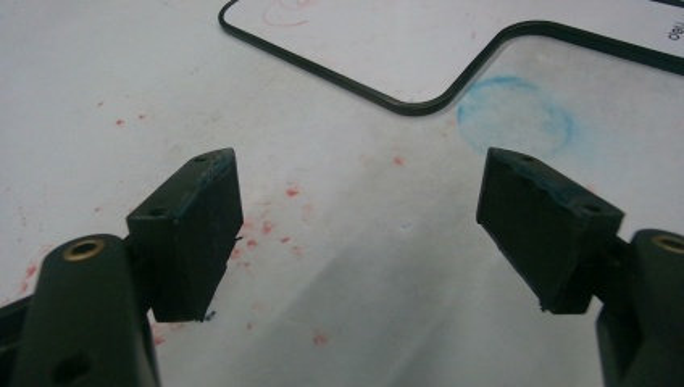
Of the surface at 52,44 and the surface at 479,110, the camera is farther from the surface at 52,44.
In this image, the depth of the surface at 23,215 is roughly 0.158 m.
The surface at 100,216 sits 0.152 m from the camera.
